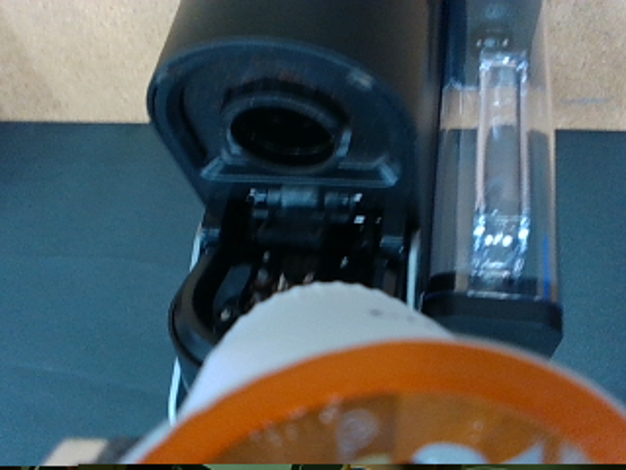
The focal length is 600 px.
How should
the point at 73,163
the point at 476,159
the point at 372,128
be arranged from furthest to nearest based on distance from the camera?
the point at 73,163
the point at 476,159
the point at 372,128

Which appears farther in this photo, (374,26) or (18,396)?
(18,396)

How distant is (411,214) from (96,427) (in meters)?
0.394

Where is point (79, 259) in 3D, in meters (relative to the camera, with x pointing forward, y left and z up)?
(0.647, 0.262, -0.027)

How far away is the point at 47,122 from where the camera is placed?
2.520 ft

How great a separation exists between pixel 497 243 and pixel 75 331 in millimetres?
448

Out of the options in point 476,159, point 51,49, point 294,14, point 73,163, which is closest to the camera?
point 294,14

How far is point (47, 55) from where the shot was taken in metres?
0.660

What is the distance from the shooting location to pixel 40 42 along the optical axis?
64.3 cm

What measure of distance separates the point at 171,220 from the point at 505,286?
423mm

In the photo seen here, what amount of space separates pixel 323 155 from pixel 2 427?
45.9 centimetres

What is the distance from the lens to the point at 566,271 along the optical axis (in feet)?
1.852

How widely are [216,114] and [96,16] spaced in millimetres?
403

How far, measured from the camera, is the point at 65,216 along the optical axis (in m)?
0.683

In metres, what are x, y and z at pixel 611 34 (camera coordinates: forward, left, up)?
(0.520, -0.249, 0.172)

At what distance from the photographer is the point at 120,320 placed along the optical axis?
1.970 feet

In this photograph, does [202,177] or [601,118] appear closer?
[202,177]

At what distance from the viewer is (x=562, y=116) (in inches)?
24.32

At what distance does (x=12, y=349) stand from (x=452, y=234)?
1.533ft

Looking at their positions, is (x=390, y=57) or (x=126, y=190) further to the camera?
(x=126, y=190)

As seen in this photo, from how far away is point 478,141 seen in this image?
34.3cm

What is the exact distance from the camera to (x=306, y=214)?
30.3cm

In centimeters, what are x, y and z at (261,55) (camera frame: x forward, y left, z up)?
(22.5, 2.3, 6.7)
